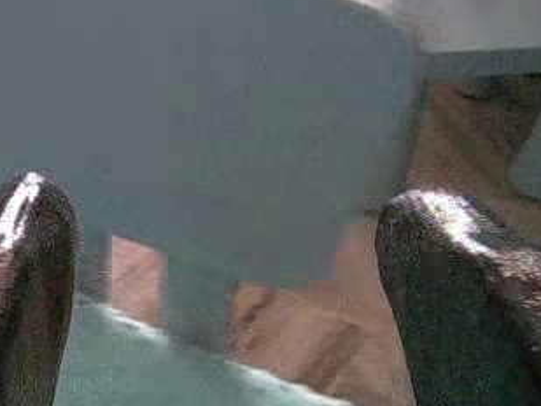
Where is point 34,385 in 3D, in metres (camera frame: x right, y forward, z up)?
(-0.026, 0.076, -0.020)

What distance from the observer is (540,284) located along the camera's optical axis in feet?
0.246

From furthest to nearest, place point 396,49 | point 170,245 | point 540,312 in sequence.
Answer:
point 170,245 > point 396,49 > point 540,312

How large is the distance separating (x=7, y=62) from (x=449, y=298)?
369mm

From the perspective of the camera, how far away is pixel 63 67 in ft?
1.266

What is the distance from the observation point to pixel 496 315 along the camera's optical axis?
0.074 m

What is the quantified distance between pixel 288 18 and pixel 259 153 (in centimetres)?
7.4

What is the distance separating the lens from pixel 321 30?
32.8cm

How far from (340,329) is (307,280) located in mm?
570

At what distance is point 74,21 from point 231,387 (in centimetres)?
22.9

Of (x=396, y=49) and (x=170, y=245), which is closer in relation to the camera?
(x=396, y=49)

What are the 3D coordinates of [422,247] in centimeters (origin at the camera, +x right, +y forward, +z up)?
(1.8, 9.0, -0.5)

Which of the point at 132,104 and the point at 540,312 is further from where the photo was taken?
the point at 132,104

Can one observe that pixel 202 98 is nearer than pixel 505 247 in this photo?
No

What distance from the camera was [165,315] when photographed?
18.63 inches

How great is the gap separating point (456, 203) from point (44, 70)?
0.341m

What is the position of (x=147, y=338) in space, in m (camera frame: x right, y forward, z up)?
(-0.077, 0.444, -0.084)

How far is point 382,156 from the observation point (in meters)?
0.354

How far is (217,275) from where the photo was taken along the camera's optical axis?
435mm

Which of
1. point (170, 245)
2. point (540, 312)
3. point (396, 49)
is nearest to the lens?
point (540, 312)

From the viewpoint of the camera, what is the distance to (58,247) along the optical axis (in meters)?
0.087

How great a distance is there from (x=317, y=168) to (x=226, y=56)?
72mm

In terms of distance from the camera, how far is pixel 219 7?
0.337 metres
